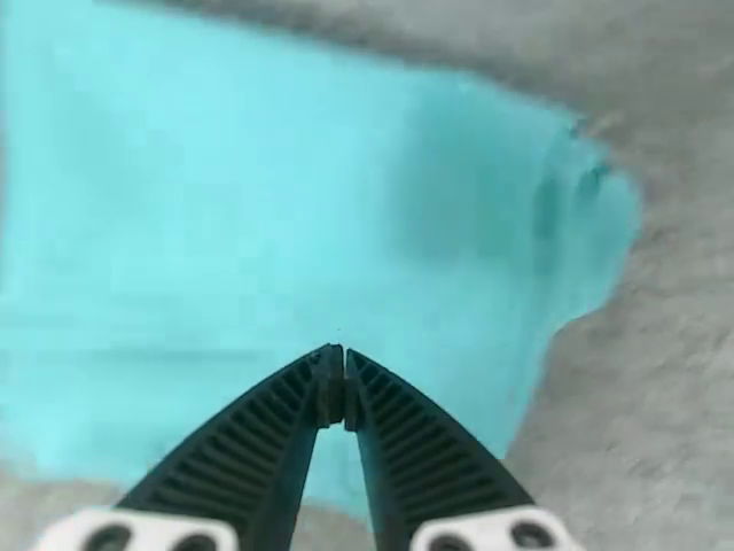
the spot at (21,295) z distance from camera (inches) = 7.0
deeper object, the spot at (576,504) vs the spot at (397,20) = spot at (576,504)
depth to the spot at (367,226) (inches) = 6.6
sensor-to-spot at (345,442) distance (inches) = 7.7
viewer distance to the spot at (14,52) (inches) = 5.9
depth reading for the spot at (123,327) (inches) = 7.1
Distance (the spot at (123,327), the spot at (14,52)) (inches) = 3.6
